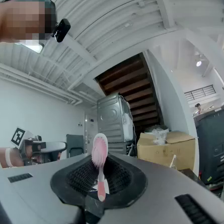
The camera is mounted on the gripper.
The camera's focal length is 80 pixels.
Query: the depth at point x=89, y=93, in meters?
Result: 2.41 metres or so.
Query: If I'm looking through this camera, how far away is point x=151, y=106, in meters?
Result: It's roughly 2.16 metres from the lens.
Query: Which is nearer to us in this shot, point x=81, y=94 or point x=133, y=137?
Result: Going with point x=133, y=137.
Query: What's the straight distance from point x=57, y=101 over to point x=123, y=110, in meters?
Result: Straight line: 2.15 metres.
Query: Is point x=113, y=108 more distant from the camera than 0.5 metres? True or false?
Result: True
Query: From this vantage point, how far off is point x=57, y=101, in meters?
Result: Around 2.09 metres.
